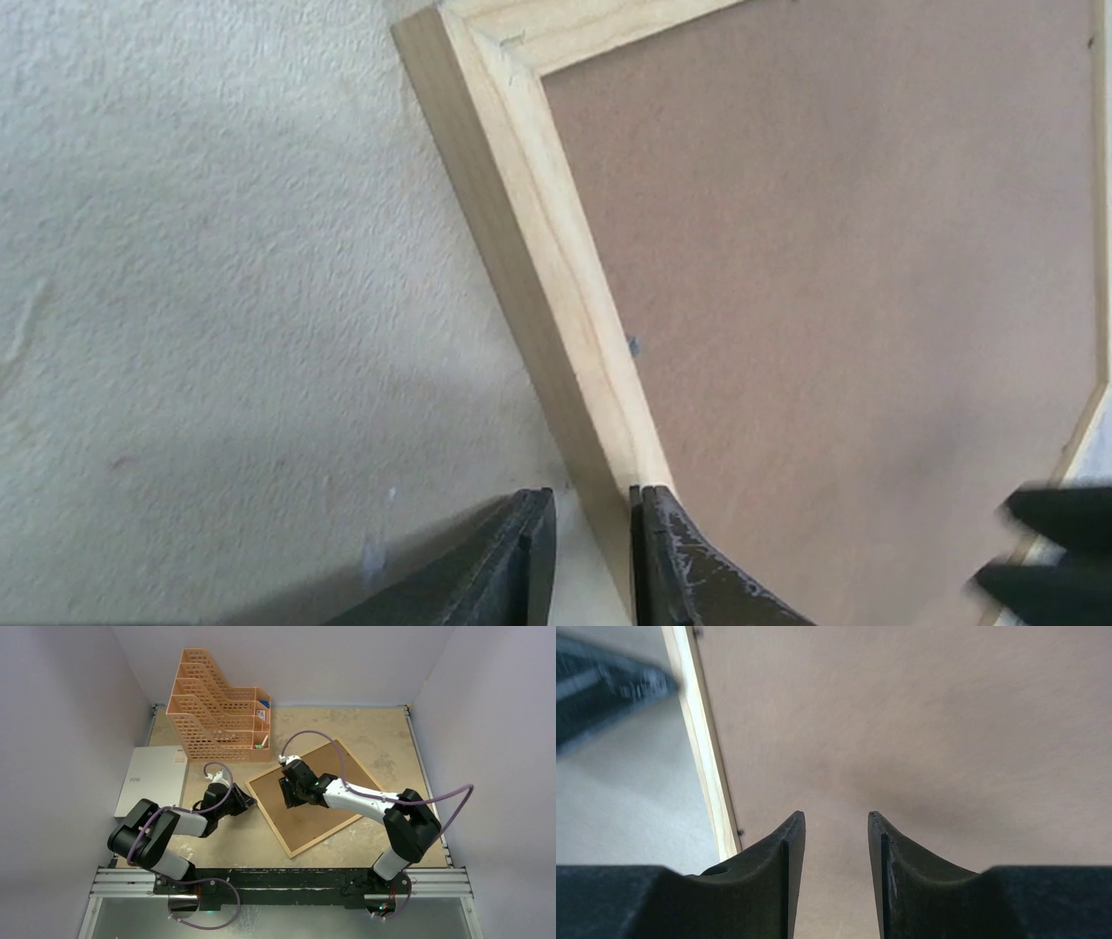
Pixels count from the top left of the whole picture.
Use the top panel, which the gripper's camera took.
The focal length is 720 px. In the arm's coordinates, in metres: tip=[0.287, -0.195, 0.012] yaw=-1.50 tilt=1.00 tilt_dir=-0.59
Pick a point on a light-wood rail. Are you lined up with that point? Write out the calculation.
Light-wood rail: at (552, 258)
Spot straight below the gripper: (586, 501)
Gap right in the image ≈ -0.015 m
Gap up in the image ≈ 0.048 m
Image right, in the arm's axes = (cos(yaw), sin(yaw)) = (cos(-1.50), sin(-1.50)) = (0.071, -0.997)
Image up, in the arm's axes = (-sin(yaw), cos(yaw)) = (0.997, 0.071)
Move = gap right * image right + gap up * image up = -0.015 * (0.071, -0.997) + 0.048 * (0.997, 0.071) = (0.047, 0.018) m
Target = tip + move = (0.287, -0.195) + (0.047, 0.018) = (0.334, -0.177) m
Distance to move = sqrt(0.047^2 + 0.018^2) = 0.050 m
Lined up (within 0.02 m)? 0.050 >= 0.02, so no
